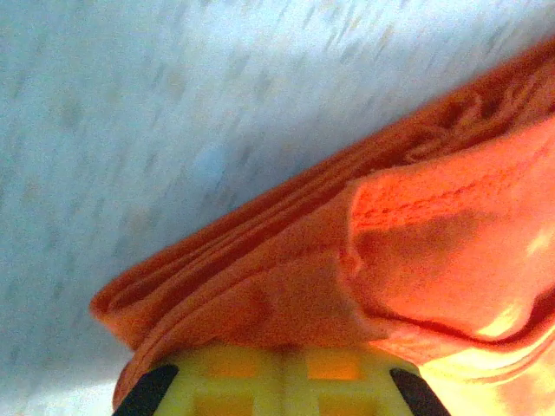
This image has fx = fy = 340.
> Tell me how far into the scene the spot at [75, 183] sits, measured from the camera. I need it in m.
0.061
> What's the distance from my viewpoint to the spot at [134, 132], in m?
0.062
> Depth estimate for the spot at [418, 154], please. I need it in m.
0.086
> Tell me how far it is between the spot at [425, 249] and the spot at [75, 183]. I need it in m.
0.085
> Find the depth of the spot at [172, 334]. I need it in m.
0.070
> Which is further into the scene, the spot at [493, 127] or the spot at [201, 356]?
spot at [493, 127]
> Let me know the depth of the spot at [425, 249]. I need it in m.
0.093
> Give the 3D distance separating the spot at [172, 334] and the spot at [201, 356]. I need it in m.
0.008
